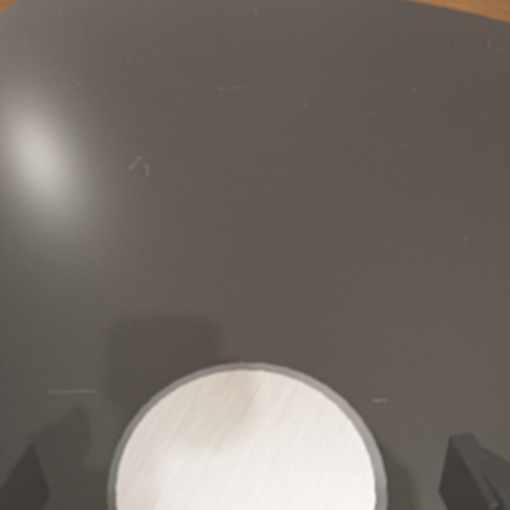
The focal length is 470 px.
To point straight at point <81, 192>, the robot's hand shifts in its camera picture up.
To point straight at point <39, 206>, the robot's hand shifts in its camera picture up.
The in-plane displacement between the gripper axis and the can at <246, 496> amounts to 0.1 in to the right and 0.0 in down.
